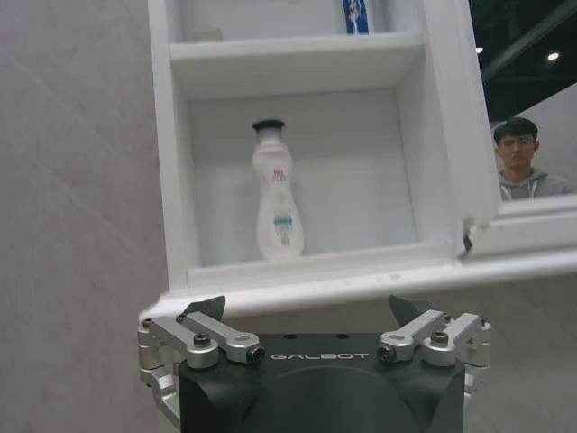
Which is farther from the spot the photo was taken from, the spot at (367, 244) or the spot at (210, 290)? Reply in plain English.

Between the spot at (367, 244) and the spot at (210, 290), the object deeper in the scene is the spot at (367, 244).

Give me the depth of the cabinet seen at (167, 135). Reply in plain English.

The cabinet seen at (167, 135) is at a depth of 337 millimeters.

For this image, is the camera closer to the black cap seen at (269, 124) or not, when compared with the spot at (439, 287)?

no

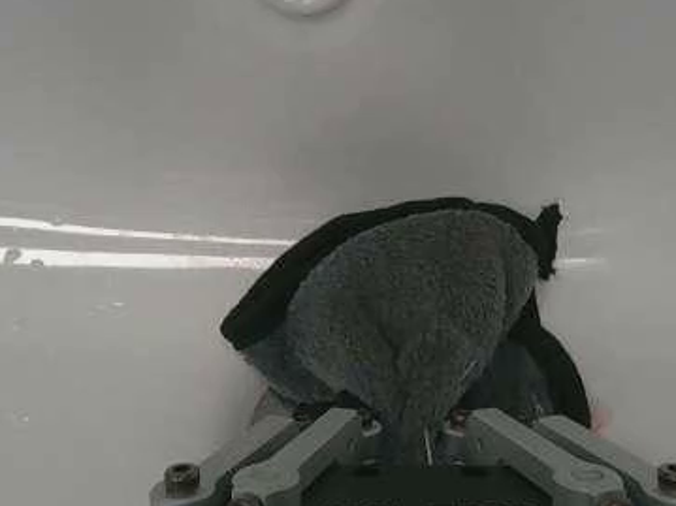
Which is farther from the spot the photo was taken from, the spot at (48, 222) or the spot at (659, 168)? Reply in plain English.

Between the spot at (48, 222) and the spot at (659, 168), the object deeper in the scene is the spot at (48, 222).

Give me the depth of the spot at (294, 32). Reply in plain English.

The spot at (294, 32) is at a depth of 205 millimeters.

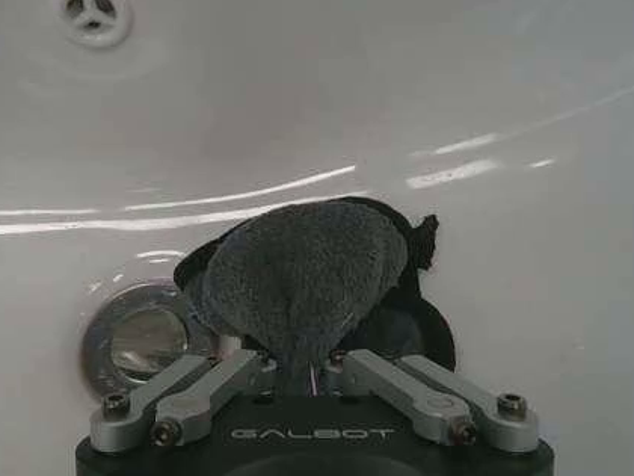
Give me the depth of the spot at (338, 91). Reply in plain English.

The spot at (338, 91) is at a depth of 246 millimeters.

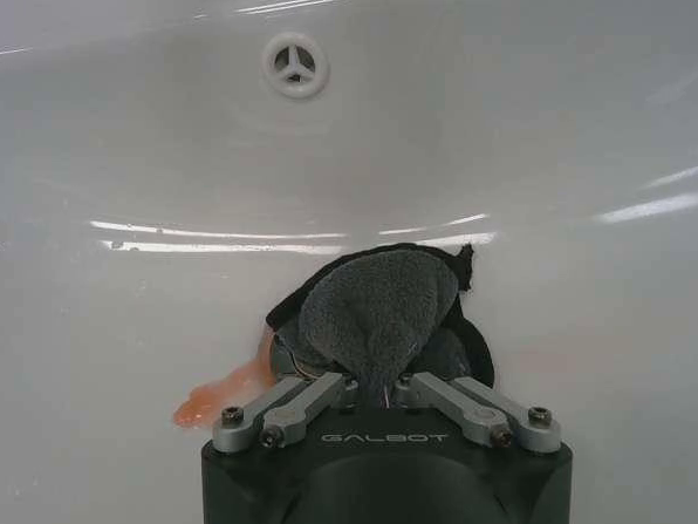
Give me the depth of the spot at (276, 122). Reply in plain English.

The spot at (276, 122) is at a depth of 219 millimeters.

